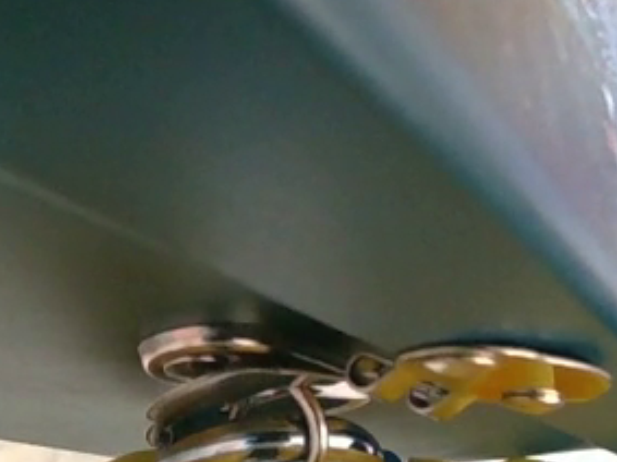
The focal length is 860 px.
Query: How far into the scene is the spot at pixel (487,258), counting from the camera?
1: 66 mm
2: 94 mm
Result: 1: 66 mm
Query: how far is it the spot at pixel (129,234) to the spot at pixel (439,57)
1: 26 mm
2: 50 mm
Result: 1: 26 mm
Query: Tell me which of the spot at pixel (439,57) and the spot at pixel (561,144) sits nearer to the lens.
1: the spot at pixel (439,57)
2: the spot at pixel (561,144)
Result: 1: the spot at pixel (439,57)
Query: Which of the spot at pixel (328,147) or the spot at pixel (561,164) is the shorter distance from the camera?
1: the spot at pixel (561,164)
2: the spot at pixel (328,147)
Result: 2: the spot at pixel (328,147)
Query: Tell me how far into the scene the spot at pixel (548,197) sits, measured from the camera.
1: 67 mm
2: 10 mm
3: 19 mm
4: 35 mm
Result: 1: 67 mm
